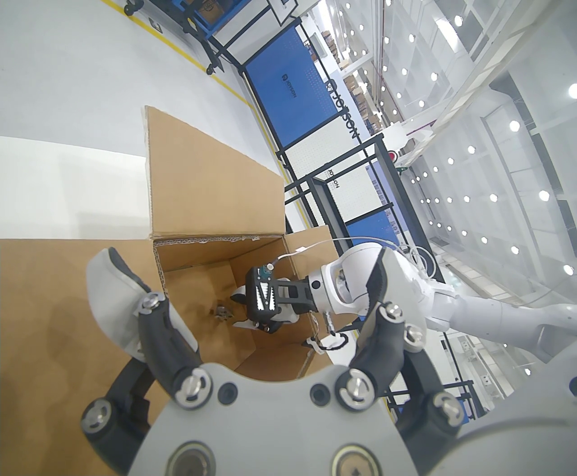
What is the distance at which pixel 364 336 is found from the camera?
0.269 ft

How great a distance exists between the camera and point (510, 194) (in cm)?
369.3

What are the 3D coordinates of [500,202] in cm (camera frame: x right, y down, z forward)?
(442.8, -77.3, 396.6)

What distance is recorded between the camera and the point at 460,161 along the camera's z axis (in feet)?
14.750

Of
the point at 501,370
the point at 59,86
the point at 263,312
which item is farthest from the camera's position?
the point at 501,370

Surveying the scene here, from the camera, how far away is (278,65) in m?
3.157

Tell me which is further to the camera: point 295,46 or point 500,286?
point 500,286

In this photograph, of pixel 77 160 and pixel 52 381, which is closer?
pixel 52 381

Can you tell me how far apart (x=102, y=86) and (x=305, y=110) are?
105.76 inches

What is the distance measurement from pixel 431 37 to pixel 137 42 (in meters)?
4.595

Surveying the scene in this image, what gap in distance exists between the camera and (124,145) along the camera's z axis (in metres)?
1.099

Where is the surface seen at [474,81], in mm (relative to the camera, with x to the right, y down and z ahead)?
(3147, -2537, 3099)

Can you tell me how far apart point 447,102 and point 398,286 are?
5568 millimetres

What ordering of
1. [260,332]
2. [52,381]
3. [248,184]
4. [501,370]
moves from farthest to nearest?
[501,370] → [260,332] → [248,184] → [52,381]

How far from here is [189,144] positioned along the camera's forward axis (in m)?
0.235

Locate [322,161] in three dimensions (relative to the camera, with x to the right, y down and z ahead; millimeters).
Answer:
(690, -1195, 3182)

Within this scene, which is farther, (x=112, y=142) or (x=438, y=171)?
(x=438, y=171)

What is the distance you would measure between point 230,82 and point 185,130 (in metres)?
3.305

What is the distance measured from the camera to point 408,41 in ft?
12.234

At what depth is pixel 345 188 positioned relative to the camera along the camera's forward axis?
3.026 m

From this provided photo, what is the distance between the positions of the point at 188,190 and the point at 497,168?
5.694 metres

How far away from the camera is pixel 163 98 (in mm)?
1508

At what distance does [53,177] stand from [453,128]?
6.215 metres
